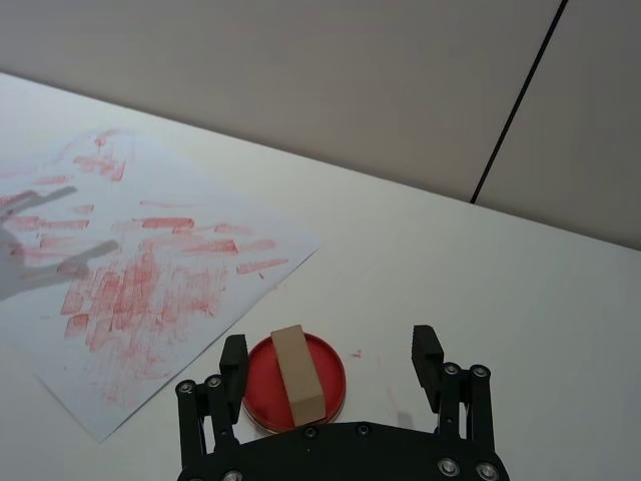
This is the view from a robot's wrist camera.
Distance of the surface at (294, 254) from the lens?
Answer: 34.4cm
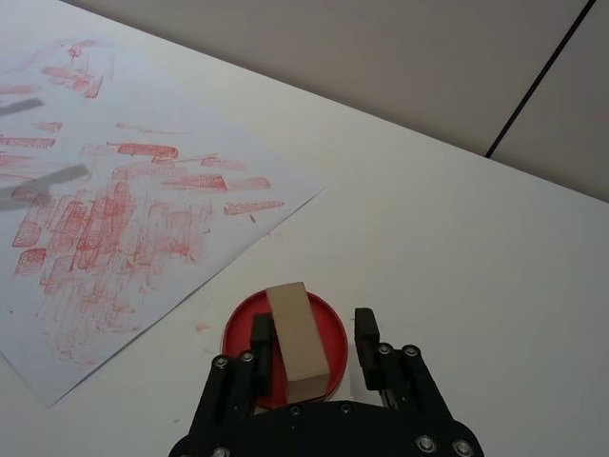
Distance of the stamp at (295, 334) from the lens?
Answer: 16.4cm
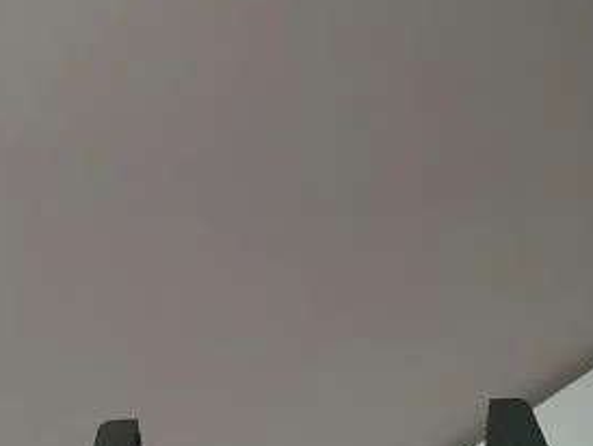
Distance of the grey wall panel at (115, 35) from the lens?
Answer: 35.4cm
